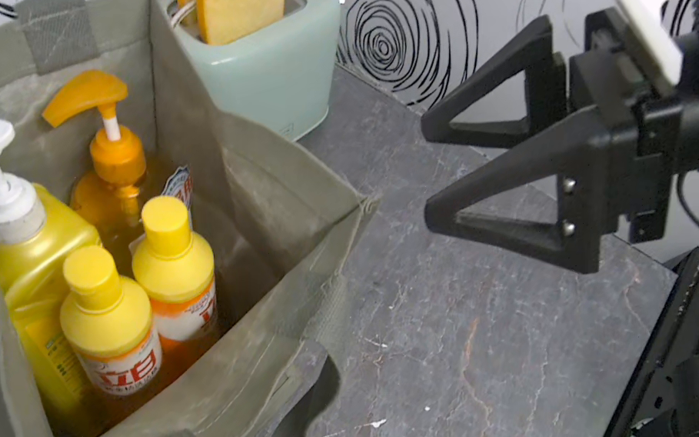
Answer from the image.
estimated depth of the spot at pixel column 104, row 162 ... 350 millimetres
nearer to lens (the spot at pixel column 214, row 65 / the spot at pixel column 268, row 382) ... The spot at pixel column 268, row 382
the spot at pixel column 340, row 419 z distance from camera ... 491 millimetres
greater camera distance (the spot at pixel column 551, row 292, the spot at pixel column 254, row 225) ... The spot at pixel column 551, row 292
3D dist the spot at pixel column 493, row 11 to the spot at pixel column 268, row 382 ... 625 millimetres
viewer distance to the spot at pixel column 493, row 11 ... 745 millimetres
